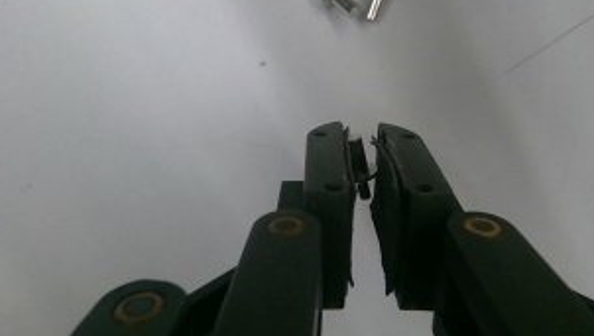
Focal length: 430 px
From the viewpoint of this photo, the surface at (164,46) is 13.1 centimeters away.
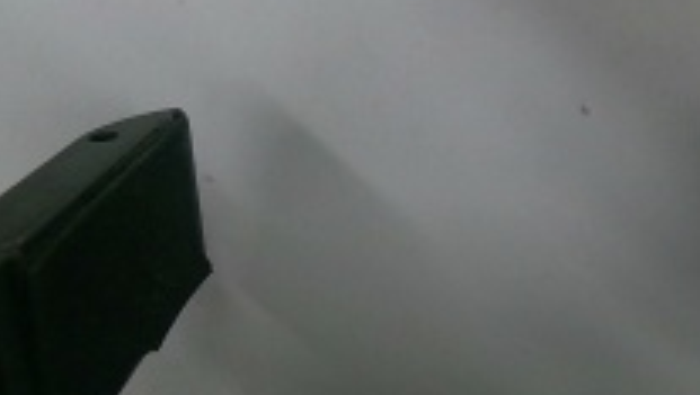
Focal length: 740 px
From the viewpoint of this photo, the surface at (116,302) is 7.9 centimeters away.
